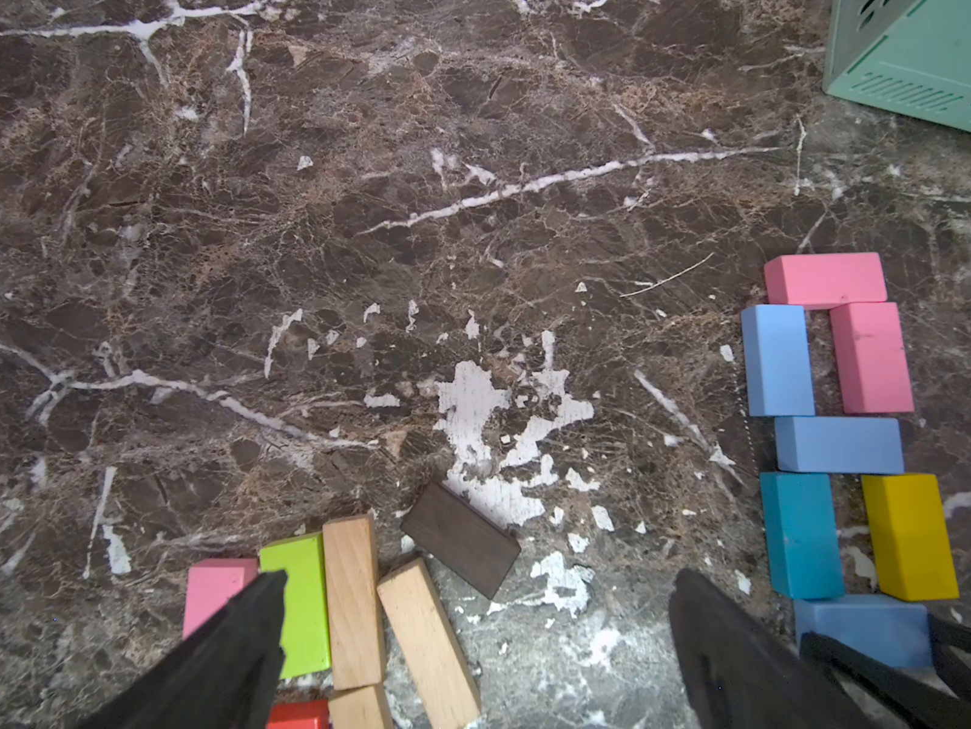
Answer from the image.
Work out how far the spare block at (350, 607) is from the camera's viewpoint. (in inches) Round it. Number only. 8
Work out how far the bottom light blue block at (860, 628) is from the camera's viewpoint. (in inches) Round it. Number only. 8
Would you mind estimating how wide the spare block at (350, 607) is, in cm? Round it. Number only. 3
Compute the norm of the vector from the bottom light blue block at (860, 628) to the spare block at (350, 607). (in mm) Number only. 267
